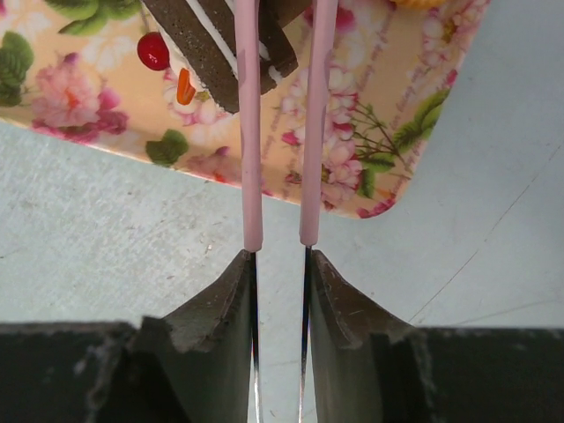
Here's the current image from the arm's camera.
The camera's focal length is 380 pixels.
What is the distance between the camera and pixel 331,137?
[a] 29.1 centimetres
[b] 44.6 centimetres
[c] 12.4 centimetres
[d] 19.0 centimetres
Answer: d
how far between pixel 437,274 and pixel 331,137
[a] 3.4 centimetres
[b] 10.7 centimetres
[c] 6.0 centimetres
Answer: b
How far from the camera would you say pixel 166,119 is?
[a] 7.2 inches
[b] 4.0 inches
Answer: a
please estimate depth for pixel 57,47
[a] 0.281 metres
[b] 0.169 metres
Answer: b
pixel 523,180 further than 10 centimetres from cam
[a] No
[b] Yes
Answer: b
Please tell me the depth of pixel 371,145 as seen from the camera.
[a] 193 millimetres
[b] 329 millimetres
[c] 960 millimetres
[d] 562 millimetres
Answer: a
